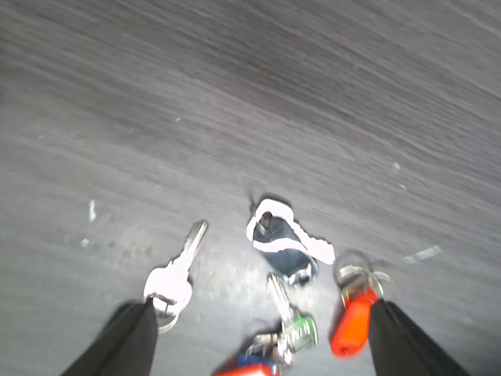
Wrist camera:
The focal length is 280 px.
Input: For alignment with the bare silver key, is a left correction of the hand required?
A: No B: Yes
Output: B
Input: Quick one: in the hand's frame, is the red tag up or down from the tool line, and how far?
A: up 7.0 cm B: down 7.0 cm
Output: B
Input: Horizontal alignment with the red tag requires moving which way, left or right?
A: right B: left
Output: A
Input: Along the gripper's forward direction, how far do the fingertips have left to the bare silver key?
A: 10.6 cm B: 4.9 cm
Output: B
